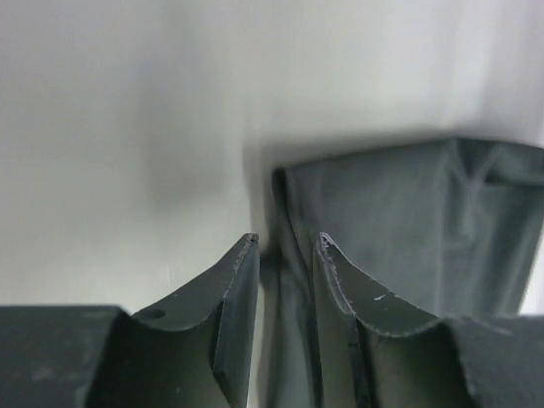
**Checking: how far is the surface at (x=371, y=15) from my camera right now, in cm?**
approx. 19.6 centimetres

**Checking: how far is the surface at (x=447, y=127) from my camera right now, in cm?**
approx. 25.7 centimetres

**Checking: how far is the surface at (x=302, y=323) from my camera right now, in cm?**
approx. 20.7 centimetres

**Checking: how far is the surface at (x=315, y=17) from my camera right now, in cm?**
approx. 17.9 centimetres

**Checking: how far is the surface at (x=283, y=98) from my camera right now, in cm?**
approx. 18.2 centimetres

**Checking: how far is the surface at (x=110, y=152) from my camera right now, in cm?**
approx. 14.8 centimetres

